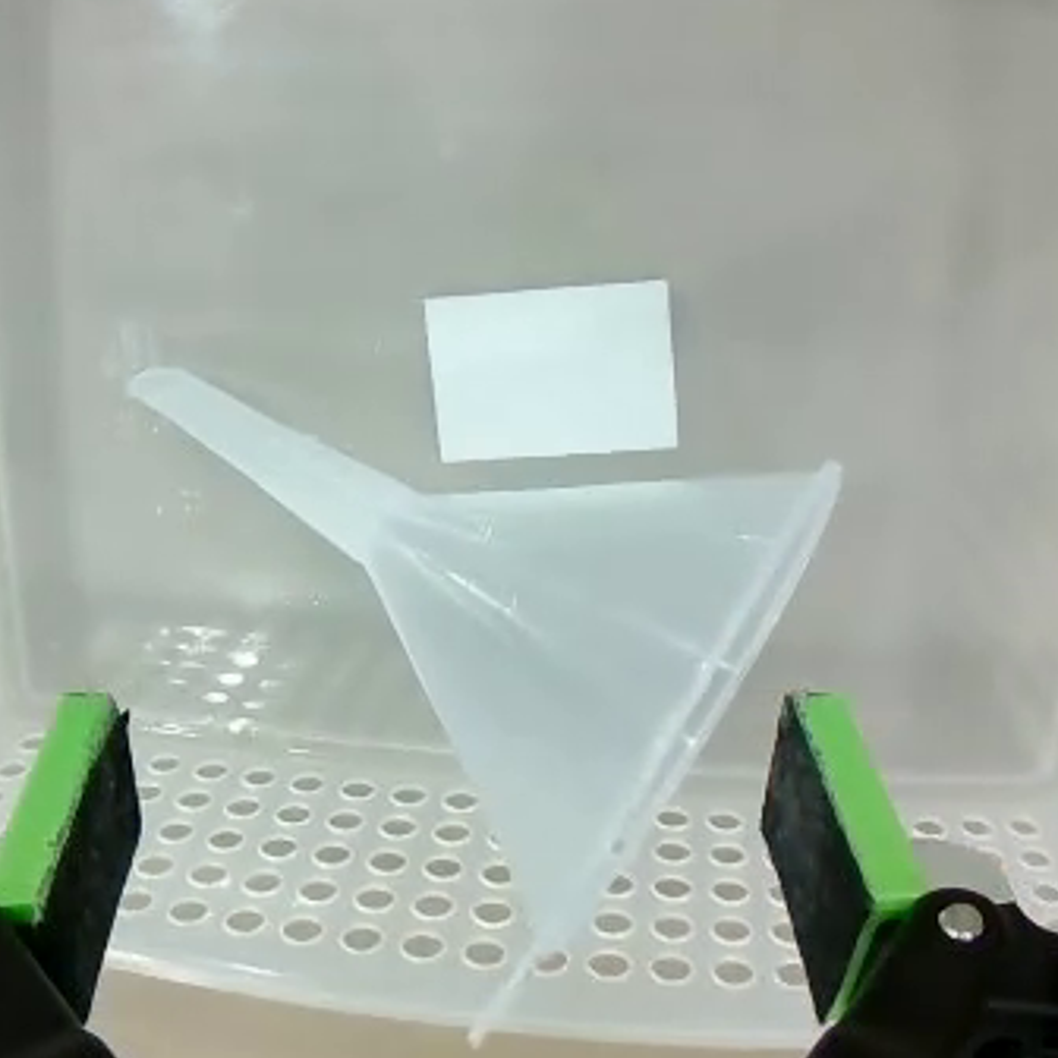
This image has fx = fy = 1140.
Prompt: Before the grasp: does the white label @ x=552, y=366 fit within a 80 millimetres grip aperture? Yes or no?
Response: Yes.

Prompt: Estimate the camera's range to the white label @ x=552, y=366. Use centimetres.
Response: 23.6 centimetres.

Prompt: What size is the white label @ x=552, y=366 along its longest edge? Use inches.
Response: 2.0 inches.

